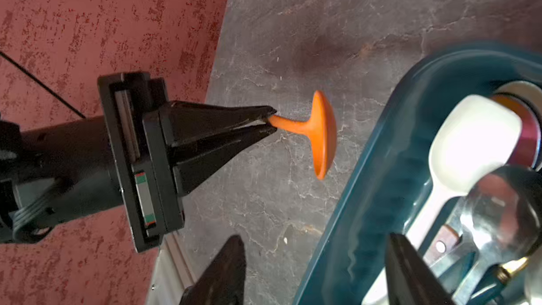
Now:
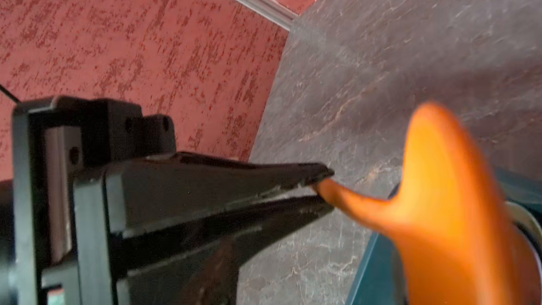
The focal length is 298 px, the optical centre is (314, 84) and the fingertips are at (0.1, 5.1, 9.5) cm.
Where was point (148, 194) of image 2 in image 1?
[182, 126]
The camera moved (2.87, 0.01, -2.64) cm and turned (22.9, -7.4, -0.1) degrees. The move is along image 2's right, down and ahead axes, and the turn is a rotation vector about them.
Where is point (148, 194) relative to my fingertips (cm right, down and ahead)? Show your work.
Same point in image 1: (182, 126)
Lens distortion: small
With the camera's turn undone = (182, 126) rotated by (-22.9, 7.4, 0.1) degrees = (210, 256)
Parallax in x = 210 − 148 = 62 px
Pixels from centre = 210 − 314 = -104 px
Depth = (focal length × move right − pixels from centre × move ahead) ÷ parallax = (298 × 2.87 − (-104) × (-2.64)) ÷ 62 = (855.26 − 274.56) ÷ 62 = 580.7 ÷ 62 = 9.4 cm
Right of the camera ≈ -5.2 cm
Down from the camera ≈ 3.2 cm
Offset = (right, down, depth) − fingertips = (-5.2, 3.2, 9.4) − (0.1, 5.1, 9.5) = (-5.3, -1.9, -0.1) cm
Is that point where the fingertips would close? no
